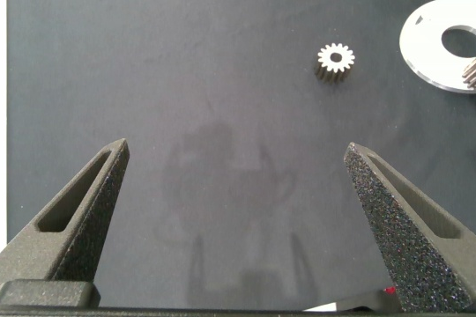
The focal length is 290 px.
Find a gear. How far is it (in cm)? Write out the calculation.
Pixel: (335, 61)
Opposite edges: (331, 82), (338, 44)
Size in the image = sqrt((338 - 331)^2 + (82 - 44)^2) = 39 px
Actual size ≈ 4.6 cm
Distance = focal length * actual size / size in the image = 290 * 4.6 / 39 = 34.2 cm
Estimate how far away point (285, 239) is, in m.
0.31
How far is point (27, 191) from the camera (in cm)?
35.9
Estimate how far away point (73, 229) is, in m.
0.08
